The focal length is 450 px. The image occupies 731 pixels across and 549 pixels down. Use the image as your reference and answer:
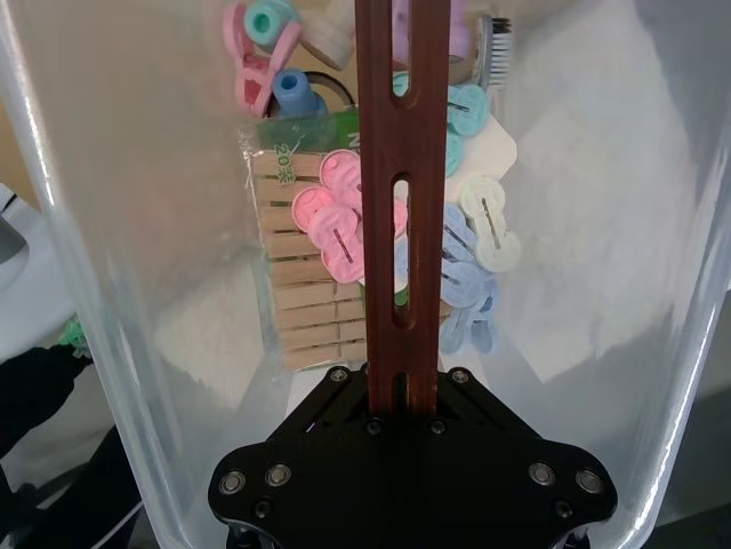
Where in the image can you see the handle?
(400, 172)

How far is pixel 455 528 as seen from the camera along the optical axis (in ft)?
0.323

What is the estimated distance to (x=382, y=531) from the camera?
9.8 centimetres
